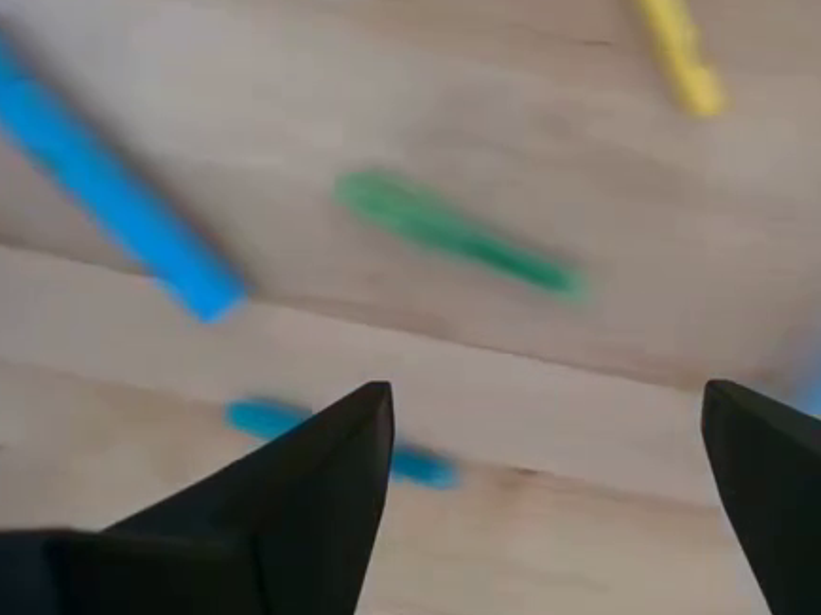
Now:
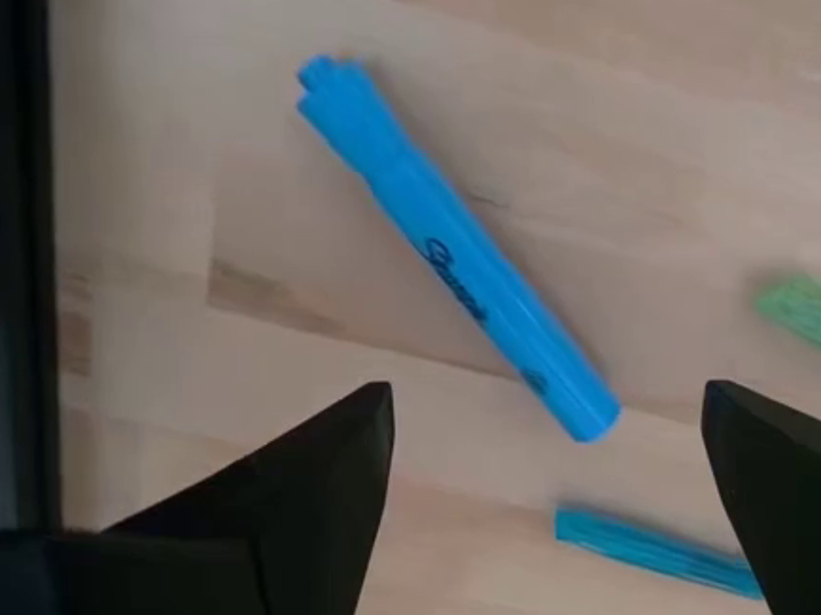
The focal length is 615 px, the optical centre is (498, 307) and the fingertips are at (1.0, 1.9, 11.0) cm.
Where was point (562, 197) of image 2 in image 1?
[167, 116]
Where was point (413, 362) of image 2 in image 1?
[80, 267]
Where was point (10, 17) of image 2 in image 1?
out of view
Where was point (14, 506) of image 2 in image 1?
out of view
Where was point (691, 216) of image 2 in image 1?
[272, 124]
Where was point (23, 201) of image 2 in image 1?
out of view
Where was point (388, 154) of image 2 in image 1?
[1, 81]
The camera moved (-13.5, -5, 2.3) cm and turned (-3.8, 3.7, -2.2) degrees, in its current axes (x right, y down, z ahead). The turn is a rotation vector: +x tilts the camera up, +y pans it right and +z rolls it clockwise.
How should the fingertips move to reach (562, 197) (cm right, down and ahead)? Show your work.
Match in image 1: (167, 116)
Lens distortion: small
With the camera's turn undone = (167, 116) rotated by (3.8, -3.7, 2.2) degrees = (114, 48)
Disparity in x = 114 - 562 = -448 px
Pixels from centre = 114 - 498 = -384 px
Depth = (focal length × move right - pixels from centre × move ahead) / disparity = (615 × (-13.5) - (-384) × 2.3) / (-448) = (-8302.5 - (-883.2)) / (-448) = -7419.3 / (-448) = 16.6 cm
Right of the camera = (x - centre x) × depth / focal length = (562 - 498) × 16.6 / 615 = 1.7 cm
Down from the camera = (y - centre y) × depth / focal length = (197 - 307) × 16.6 / 615 = -3.0 cm
Offset = (right, down, depth) - fingertips = (1.7, -3.0, 16.6) - (1.0, 1.9, 11.0) = (0.7, -4.9, 5.6) cm
Between the fingers? no
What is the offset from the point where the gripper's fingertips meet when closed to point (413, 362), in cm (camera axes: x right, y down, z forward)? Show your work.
Match in image 1: (80, 267)
Lens distortion: small
With the camera's turn undone = (80, 267) rotated by (3.8, -3.7, 2.2) degrees = (18, 205)
Disparity in x = 18 - 413 = -395 px
Pixels from centre = 18 - 498 = -480 px
Depth = (focal length × move right - pixels from centre × move ahead) / disparity = (615 × (-13.5) - (-480) × 2.3) / (-395) = (-8302.5 - (-1104)) / (-395) = -7198.5 / (-395) = 18.2 cm
Right of the camera = (x - centre x) × depth / focal length = (413 - 498) × 18.2 / 615 = -2.5 cm
Down from the camera = (y - centre y) × depth / focal length = (362 - 307) × 18.2 / 615 = 1.6 cm
Offset = (right, down, depth) - fingertips = (-2.5, 1.6, 18.2) - (1.0, 1.9, 11.0) = (-3.5, -0.3, 7.2) cm
Between the fingers? no
